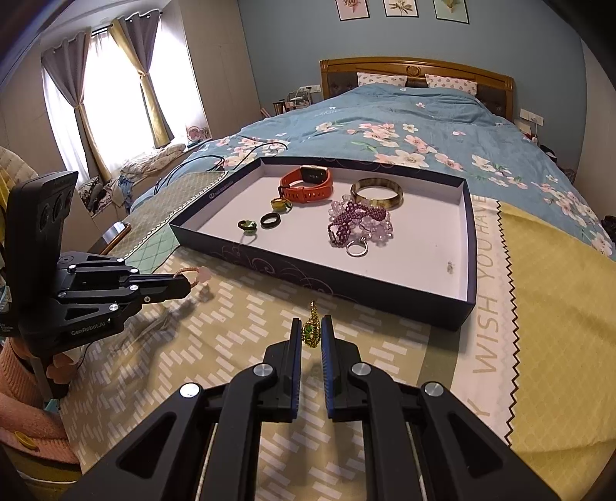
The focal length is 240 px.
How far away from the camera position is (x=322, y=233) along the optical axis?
229 millimetres

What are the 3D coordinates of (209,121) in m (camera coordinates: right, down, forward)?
(-1.038, -1.510, 1.970)

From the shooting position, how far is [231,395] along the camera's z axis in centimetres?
6.6

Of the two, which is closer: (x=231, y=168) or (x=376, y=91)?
(x=231, y=168)

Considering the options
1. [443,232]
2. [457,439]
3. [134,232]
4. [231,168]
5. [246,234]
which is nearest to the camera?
[457,439]

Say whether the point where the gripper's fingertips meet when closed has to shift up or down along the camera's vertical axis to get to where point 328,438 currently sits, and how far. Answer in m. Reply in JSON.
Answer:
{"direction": "down", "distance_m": 0.058}

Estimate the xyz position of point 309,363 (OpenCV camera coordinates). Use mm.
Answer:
(0, 61, 141)

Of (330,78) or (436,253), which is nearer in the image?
(436,253)

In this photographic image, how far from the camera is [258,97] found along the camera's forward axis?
233.3 cm

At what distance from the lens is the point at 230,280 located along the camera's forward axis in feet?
0.67

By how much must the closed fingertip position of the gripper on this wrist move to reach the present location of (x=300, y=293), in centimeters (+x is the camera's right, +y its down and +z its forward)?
(-0.8, -1.6, 5.4)

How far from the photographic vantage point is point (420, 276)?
0.17 m

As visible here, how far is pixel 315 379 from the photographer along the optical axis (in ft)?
0.44

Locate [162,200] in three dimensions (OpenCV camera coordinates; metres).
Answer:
(-0.285, -0.128, 0.383)

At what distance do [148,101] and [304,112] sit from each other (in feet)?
5.86

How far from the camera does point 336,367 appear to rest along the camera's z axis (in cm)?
8.2

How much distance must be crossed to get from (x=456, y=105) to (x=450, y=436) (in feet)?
6.01

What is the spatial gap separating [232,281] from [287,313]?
0.07 metres

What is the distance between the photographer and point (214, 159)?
2.608 feet

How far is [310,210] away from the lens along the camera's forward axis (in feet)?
0.86

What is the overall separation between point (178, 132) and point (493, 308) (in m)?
2.87

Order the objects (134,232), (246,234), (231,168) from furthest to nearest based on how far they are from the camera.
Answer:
1. (231,168)
2. (134,232)
3. (246,234)

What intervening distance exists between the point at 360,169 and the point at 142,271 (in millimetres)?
302

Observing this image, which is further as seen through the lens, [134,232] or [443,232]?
[134,232]

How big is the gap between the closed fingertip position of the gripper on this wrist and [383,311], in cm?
6.0

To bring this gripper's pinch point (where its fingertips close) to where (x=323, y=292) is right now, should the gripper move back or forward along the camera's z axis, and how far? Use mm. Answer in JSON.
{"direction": "forward", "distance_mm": 49}

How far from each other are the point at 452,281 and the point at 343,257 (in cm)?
9.6
